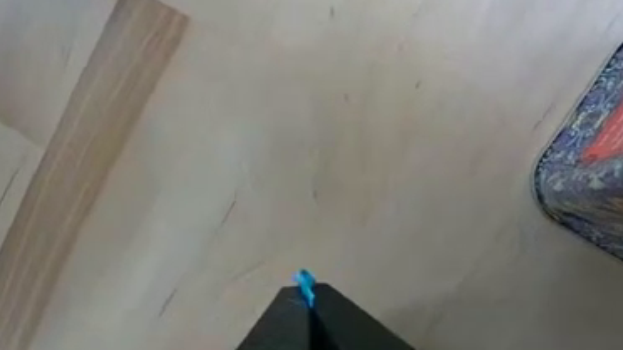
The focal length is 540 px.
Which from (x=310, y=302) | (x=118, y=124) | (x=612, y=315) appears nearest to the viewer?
(x=310, y=302)

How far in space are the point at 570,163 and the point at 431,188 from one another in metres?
0.03

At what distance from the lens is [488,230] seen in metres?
0.13

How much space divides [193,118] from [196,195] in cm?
2.1

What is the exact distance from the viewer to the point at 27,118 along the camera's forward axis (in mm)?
152

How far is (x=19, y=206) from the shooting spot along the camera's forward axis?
15.3 cm

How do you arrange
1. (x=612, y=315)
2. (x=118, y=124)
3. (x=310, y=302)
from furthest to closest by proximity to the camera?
(x=118, y=124), (x=612, y=315), (x=310, y=302)

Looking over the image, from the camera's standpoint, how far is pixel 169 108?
14.5 cm

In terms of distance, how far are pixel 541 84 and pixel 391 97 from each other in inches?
1.30

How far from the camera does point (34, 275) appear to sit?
5.98 inches

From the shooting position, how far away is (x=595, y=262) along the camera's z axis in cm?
12.7

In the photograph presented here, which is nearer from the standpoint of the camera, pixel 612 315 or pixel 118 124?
pixel 612 315

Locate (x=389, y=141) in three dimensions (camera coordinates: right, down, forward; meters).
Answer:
(0.018, -0.008, 0.135)

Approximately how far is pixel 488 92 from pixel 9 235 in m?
0.14

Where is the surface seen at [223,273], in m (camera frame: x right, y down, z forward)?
(-0.024, 0.026, 0.142)

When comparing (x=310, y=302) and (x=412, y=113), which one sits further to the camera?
(x=412, y=113)

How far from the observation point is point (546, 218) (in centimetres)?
12.9

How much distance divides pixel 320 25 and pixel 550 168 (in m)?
0.06

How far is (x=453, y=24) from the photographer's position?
5.24 inches

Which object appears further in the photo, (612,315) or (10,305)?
(10,305)

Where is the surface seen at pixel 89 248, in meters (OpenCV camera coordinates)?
(-0.064, 0.021, 0.149)

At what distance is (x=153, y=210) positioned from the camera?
14.5cm

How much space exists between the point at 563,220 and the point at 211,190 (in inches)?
3.27
